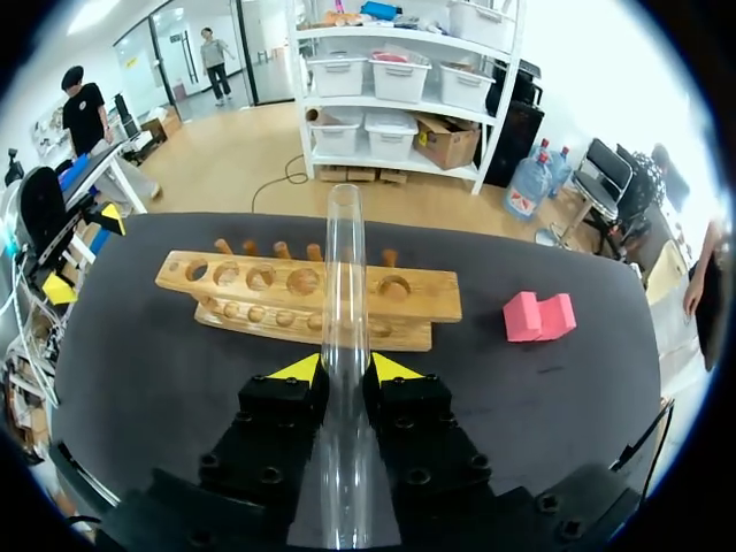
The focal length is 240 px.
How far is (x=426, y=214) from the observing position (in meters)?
1.38

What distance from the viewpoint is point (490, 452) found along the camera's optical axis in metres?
0.15

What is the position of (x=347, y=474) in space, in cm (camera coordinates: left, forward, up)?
(0.2, 7.8, -9.1)

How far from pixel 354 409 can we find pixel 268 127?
275.1cm

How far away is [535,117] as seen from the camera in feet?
3.28

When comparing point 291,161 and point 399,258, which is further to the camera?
point 291,161

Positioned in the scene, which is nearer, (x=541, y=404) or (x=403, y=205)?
(x=541, y=404)

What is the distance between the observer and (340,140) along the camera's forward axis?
1.33 m

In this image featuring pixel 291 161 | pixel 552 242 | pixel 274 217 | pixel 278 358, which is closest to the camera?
pixel 278 358

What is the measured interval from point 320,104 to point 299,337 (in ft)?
4.27

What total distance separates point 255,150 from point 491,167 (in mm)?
1960

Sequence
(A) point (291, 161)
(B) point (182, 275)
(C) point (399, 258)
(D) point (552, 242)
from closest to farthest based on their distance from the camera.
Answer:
(B) point (182, 275) < (C) point (399, 258) < (D) point (552, 242) < (A) point (291, 161)

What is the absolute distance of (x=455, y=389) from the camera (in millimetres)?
190

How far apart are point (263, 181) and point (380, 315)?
5.746 ft

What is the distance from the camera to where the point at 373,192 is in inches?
58.43

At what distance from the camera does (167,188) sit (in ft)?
5.63

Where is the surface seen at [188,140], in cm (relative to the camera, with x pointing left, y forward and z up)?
(209.0, 224.7, 161.1)

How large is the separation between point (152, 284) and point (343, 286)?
0.30 m

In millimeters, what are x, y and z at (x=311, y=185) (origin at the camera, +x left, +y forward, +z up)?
(281, 1560, 552)

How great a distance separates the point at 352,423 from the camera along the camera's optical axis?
87 millimetres

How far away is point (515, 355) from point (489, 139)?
1.42 metres

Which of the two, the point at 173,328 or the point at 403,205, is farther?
the point at 403,205

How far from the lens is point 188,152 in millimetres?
2058
